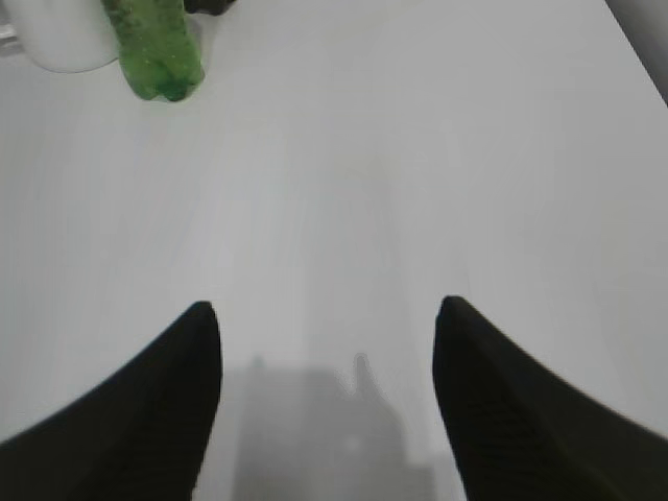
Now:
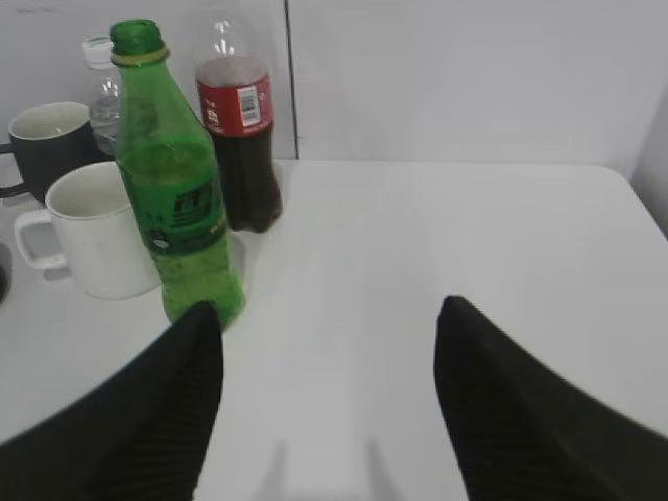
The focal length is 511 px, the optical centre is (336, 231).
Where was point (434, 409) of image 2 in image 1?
[388, 157]
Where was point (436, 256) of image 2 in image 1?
[395, 35]
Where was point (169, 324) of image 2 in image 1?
[129, 94]
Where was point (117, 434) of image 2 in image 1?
on the gripper
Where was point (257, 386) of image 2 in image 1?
[221, 143]
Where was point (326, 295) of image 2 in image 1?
[285, 70]
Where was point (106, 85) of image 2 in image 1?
out of view
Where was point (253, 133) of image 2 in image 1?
out of view
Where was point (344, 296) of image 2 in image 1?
[304, 70]
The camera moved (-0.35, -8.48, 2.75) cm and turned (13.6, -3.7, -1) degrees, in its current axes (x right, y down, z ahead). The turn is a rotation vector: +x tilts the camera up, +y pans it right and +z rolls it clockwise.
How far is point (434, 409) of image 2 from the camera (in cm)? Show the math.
Same point in image 1: (388, 157)
Lens distortion: small
Corrected for the turn = (388, 157) rotated by (-13.6, 3.7, 1) degrees = (422, 280)
Shift in y = 280 − 409 = -129 px
Pixels from centre = 280 − 231 = 49 px
Depth = (focal length × move down − pixels from centre × move ahead) ÷ shift = (511 × (-8.48) − 49 × 2.75) ÷ (-129) = (-4333.28 − 134.75) ÷ (-129) = -4468.03 ÷ (-129) = 34.6 cm
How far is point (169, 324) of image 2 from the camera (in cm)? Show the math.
Same point in image 1: (129, 94)
Lens distortion: small
Corrected for the turn = (129, 94) rotated by (-13.6, 3.7, 1) degrees = (174, 217)
Shift in y = 217 − 324 = -107 px
Pixels from centre = 217 − 231 = -14 px
Depth = (focal length × move down − pixels from centre × move ahead) ÷ shift = (511 × (-8.48) − (-14) × 2.75) ÷ (-107) = (-4333.28 − (-38.5)) ÷ (-107) = -4294.78 ÷ (-107) = 40.1 cm
